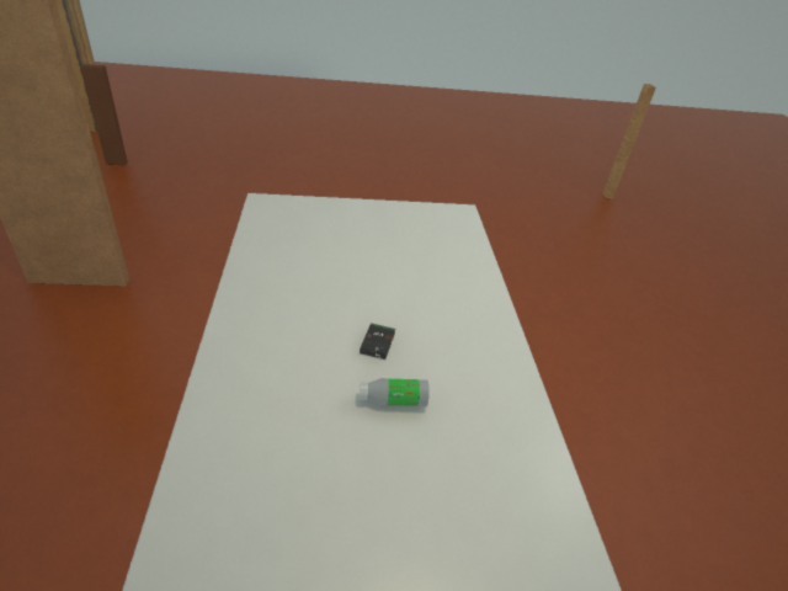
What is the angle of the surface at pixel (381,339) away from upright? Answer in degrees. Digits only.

90

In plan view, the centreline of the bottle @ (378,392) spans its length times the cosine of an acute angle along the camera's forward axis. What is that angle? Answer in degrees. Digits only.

84

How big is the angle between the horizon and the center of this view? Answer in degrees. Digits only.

38

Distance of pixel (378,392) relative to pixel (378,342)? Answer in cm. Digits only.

13.8

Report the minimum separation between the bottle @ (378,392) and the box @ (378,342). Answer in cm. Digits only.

7.3

